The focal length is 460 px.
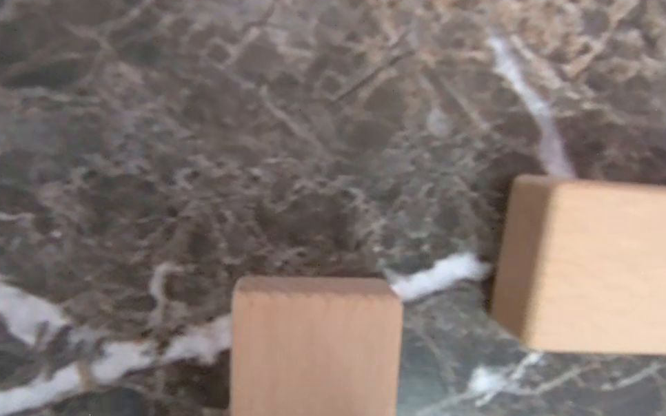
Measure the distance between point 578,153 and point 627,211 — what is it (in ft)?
0.06

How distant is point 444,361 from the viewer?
0.10 meters

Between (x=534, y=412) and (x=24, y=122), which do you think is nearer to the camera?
(x=24, y=122)

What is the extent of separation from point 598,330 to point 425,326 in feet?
0.10

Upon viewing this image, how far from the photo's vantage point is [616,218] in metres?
0.08

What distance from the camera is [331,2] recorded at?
0.278 ft

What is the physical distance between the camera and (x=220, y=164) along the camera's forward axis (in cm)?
8.5

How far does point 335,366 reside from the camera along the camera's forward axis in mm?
77

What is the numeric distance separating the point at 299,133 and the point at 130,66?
31 mm

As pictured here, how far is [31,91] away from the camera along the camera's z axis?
7.8 centimetres

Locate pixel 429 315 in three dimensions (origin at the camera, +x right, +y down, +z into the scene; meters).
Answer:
(0.019, 0.021, 0.094)

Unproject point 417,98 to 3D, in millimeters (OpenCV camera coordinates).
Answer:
(15, -19, 89)

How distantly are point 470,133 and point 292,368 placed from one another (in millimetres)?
53

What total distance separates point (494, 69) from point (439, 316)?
4.6cm

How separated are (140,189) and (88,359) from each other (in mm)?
33

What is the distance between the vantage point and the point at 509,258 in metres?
0.09

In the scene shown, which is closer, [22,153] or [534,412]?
[22,153]

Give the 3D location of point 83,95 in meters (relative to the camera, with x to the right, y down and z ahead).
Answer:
(-0.043, -0.018, 0.079)

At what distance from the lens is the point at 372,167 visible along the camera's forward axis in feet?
0.29

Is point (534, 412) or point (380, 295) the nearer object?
point (380, 295)

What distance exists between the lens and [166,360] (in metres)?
0.09
